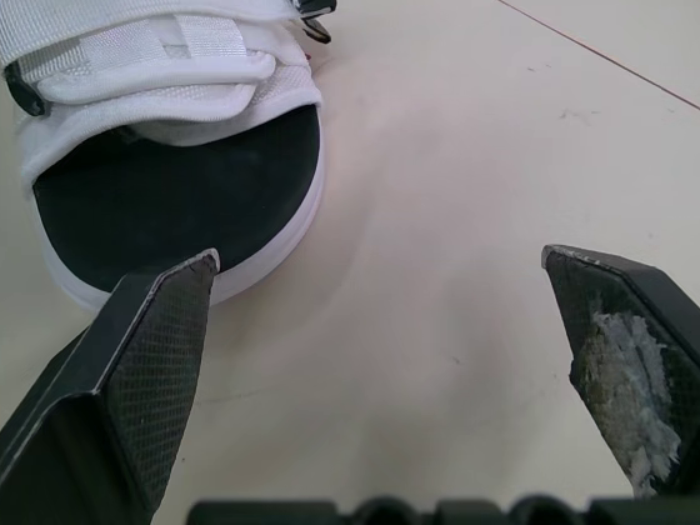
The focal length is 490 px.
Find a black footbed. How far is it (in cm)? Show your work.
Position in the image: (129, 203)
Edges: (42, 221), (312, 175)
Size in pixels = sqrt((312 - 42)^2 + (221 - 175)^2) = 274 px
Physical size ≈ 8.4 cm
Depth = focal length * physical size / size in pixels = 490 * 8.4 / 274 = 15.0 cm
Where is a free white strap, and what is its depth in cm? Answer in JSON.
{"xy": [48, 6], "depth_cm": 14.1}
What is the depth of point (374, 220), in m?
0.178
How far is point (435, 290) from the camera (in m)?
0.164
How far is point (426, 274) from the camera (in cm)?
16.7
